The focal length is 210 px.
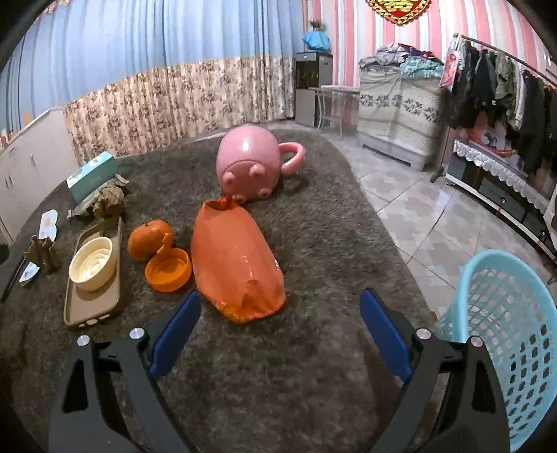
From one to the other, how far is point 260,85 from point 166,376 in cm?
287.1

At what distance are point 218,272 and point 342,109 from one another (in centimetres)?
260.3

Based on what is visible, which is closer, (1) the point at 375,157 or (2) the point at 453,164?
(2) the point at 453,164

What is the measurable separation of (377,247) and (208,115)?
2.572 metres

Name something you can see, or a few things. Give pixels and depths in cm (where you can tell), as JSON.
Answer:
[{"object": "orange plastic bag", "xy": [237, 265], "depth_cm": 15.0}, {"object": "pink piggy bank", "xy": [249, 164], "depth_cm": 20.4}, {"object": "orange peel", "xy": [150, 240], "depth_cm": 15.4}, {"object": "blue mesh basket", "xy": [505, 331]}]

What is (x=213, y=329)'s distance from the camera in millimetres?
126

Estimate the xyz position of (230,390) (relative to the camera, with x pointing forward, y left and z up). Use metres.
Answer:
(0.095, 0.028, -0.093)

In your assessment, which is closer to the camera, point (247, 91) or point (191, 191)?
point (191, 191)

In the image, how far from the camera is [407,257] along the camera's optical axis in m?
0.817

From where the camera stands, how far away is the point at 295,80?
2.361 meters

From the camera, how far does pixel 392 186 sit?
130.8 centimetres

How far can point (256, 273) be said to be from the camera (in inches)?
5.74

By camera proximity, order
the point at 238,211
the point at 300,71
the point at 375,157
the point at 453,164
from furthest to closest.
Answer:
the point at 300,71 > the point at 375,157 > the point at 453,164 > the point at 238,211

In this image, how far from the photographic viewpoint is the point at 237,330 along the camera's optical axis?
0.412 ft

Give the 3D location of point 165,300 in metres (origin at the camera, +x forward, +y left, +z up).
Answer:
(0.142, 0.088, -0.055)

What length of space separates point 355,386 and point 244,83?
2.800 m

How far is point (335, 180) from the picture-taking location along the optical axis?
10.36 inches

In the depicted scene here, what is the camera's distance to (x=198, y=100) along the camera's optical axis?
6.518 ft
